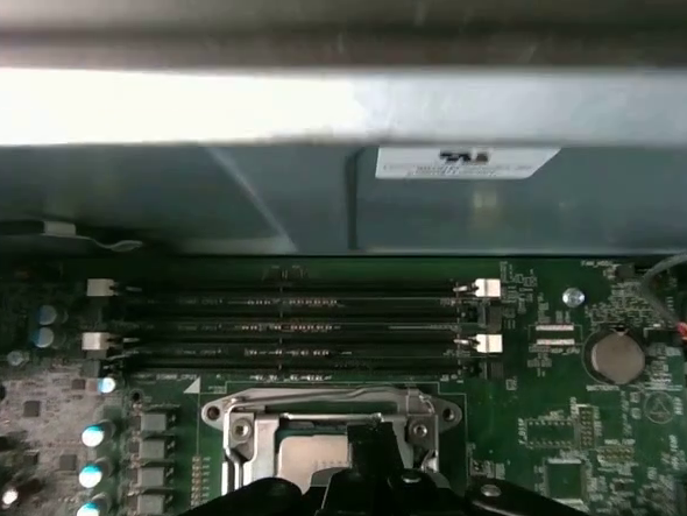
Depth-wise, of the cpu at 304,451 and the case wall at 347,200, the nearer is the case wall.
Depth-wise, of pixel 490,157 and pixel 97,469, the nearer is pixel 490,157.
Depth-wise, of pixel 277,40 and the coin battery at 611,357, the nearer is pixel 277,40.
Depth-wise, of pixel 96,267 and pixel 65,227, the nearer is pixel 65,227.
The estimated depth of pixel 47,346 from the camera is 18.3 centimeters.
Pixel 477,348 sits 17.2 centimeters from the camera.
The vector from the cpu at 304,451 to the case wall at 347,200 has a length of 11.0 centimeters.
